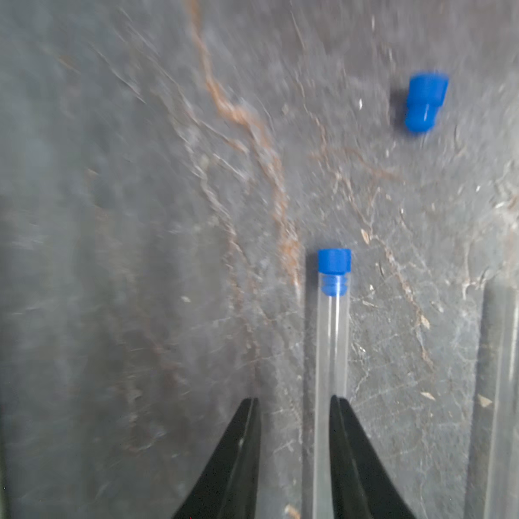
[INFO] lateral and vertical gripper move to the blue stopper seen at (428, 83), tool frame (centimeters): right: 5.8 and up: 9.2
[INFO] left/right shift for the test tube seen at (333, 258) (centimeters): right: 1.9
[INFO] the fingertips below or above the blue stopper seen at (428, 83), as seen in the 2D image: below
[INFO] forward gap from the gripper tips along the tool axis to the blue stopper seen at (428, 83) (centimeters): 8.0
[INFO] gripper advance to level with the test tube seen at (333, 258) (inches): 2.3
